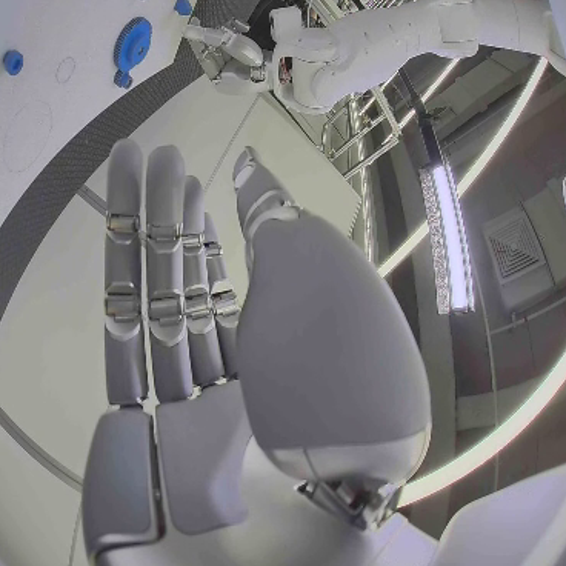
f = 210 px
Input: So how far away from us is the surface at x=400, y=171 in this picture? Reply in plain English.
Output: About 258.4 cm from the camera.
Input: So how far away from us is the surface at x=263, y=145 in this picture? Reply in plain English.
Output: About 114.0 cm from the camera.
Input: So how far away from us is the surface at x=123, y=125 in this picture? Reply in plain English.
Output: About 25.9 cm from the camera.
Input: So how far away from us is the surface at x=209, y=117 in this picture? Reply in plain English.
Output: About 100.0 cm from the camera.
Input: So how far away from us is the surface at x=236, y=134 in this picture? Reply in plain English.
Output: About 109.7 cm from the camera.
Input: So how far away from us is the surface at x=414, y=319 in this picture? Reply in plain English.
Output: About 193.0 cm from the camera.
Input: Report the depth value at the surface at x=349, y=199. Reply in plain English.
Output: 136.8 cm from the camera.
